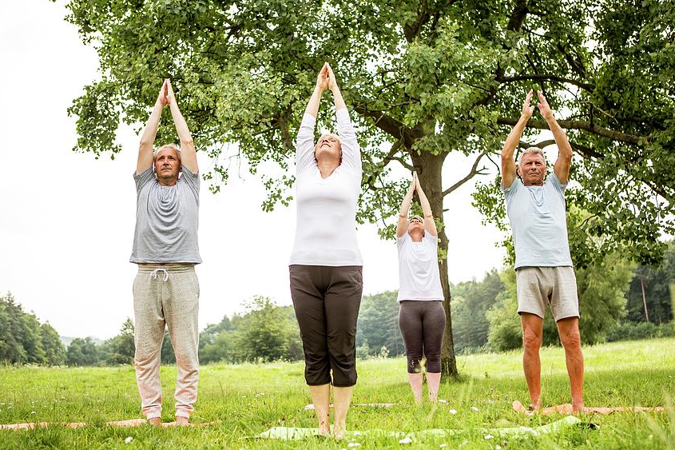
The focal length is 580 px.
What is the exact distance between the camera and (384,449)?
122 inches

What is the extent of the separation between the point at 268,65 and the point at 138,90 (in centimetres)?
284

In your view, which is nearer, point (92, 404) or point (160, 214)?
point (160, 214)

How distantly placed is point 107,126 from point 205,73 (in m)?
3.03

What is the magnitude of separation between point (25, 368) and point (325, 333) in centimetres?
1577

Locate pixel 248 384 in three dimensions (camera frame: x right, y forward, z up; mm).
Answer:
(-2182, 14163, -3910)

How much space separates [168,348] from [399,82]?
36.0 metres

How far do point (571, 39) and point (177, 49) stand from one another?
8064mm

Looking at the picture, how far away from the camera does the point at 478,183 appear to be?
15237mm

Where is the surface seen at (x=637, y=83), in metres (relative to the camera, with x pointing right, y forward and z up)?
(5.53, 10.61, 2.61)

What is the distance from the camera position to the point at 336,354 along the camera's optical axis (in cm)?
402

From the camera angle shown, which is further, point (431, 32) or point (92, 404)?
point (431, 32)

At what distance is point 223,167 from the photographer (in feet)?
45.9

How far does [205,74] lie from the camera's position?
10100mm

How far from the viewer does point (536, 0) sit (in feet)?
38.2

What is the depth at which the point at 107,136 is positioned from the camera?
11.9m

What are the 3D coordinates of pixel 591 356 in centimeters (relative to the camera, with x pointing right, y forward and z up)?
(818, 1857, -422)

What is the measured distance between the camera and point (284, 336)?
4457 cm

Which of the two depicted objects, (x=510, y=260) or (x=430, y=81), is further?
(x=510, y=260)

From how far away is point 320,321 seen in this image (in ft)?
13.4

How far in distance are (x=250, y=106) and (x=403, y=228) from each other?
3.35 meters

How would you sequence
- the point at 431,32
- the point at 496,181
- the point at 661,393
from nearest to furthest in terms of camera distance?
the point at 661,393, the point at 431,32, the point at 496,181

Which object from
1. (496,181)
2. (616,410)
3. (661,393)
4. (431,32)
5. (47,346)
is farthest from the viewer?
(47,346)
